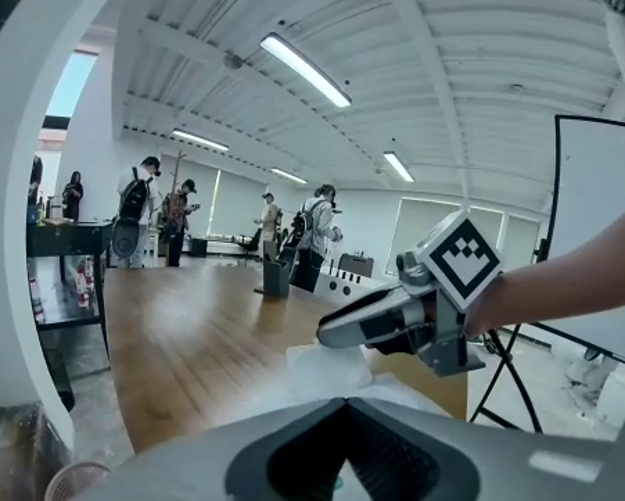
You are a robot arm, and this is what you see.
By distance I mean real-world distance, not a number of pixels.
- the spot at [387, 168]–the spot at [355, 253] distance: 2.05 metres
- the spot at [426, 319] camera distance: 0.17 metres
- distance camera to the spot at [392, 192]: 4.67 metres
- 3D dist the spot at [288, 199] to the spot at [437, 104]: 4.22 metres
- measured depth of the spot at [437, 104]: 2.07 metres
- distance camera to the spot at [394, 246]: 4.51 metres
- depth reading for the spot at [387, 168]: 4.35 metres
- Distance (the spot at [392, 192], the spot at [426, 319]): 5.04 metres
